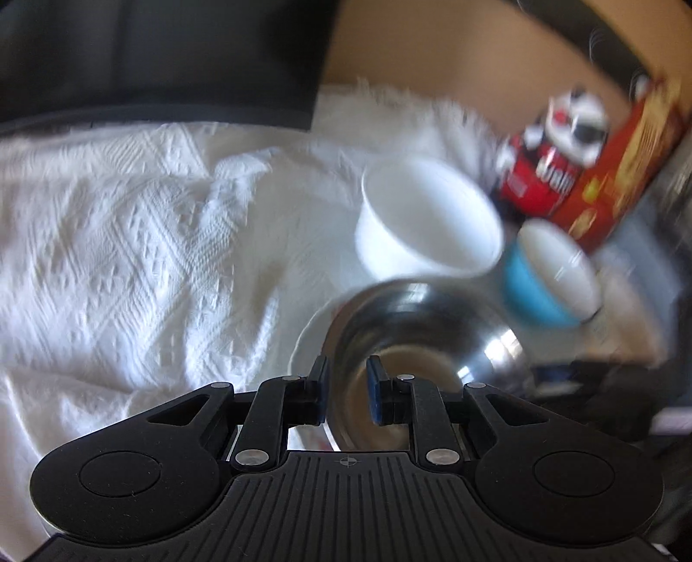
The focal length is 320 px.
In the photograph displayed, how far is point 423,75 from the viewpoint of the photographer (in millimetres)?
355

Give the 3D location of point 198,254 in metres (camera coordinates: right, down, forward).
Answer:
(-0.108, -0.022, 0.216)

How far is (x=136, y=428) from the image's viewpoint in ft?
0.199

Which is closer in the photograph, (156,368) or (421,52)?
(156,368)

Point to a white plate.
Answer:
[309, 342]

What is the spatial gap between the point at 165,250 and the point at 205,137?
116 mm

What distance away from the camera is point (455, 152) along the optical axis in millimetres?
404

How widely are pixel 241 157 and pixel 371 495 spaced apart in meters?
0.288

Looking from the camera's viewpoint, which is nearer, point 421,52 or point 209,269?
point 209,269

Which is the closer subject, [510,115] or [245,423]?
[245,423]

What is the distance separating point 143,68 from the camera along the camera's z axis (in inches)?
7.97

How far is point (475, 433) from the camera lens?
7.6 centimetres

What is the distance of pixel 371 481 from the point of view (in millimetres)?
53

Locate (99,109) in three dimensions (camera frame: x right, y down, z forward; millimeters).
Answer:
(-251, -179, 216)

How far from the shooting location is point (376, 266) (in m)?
0.290

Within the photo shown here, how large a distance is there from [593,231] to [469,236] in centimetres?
27.7

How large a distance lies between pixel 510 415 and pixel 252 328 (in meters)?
0.183

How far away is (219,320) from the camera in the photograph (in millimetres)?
210
